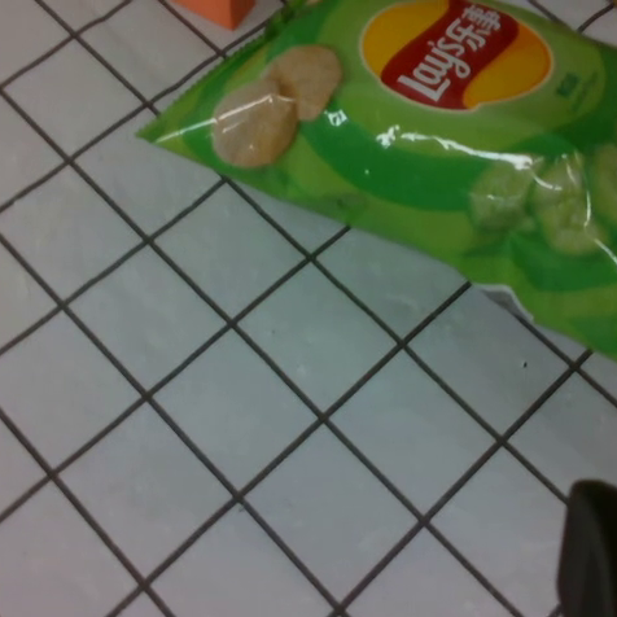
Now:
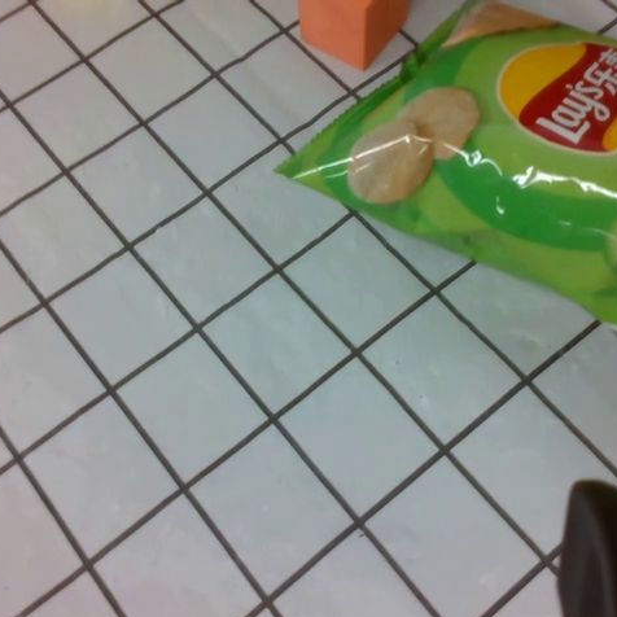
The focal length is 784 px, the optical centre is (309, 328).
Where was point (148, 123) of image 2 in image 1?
[3, 88]
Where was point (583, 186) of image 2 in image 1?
[445, 144]
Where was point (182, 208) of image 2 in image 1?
[41, 177]
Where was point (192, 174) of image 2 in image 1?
[52, 141]
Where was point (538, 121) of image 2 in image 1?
[400, 79]
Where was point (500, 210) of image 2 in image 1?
[367, 172]
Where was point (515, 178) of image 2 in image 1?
[378, 138]
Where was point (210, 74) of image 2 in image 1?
[69, 35]
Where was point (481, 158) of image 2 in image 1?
[345, 118]
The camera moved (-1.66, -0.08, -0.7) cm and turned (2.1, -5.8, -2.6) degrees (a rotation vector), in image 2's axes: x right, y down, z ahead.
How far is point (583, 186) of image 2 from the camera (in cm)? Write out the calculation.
Same point in image 1: (445, 144)
Lens distortion: small
Corrected for the turn = (445, 144) rotated by (-2.1, 5.8, 2.6) degrees = (535, 178)
Shift in x = 535 - 583 = -48 px
Pixels from centre = 535 - 309 = 226 px
Depth = (focal length * move right - pixels from centre * move ahead) / shift = (784 * (-1.66) - 226 * (-0.7)) / (-48) = (-1301.44 - (-158.2)) / (-48) = -1143.24 / (-48) = 23.8 cm
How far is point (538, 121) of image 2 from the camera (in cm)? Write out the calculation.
Same point in image 1: (400, 79)
Lens distortion: small
Corrected for the turn = (400, 79) rotated by (-2.1, 5.8, 2.6) degrees = (491, 112)
Shift in x = 491 - 538 = -47 px
Pixels from centre = 491 - 309 = 182 px
Depth = (focal length * move right - pixels from centre * move ahead) / shift = (784 * (-1.66) - 182 * (-0.7)) / (-47) = (-1301.44 - (-127.4)) / (-47) = -1174.04 / (-47) = 25.0 cm
